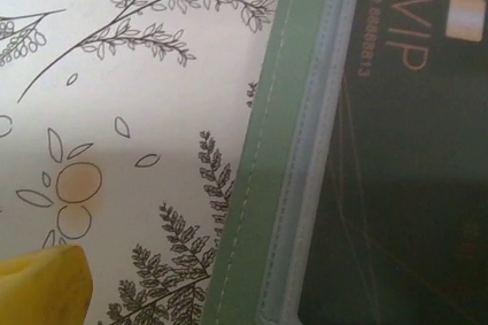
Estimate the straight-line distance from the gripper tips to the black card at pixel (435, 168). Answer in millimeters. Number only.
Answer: 34
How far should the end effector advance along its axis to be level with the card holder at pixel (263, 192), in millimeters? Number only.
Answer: 16
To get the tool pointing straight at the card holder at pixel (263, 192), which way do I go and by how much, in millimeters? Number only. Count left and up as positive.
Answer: [11, 6]
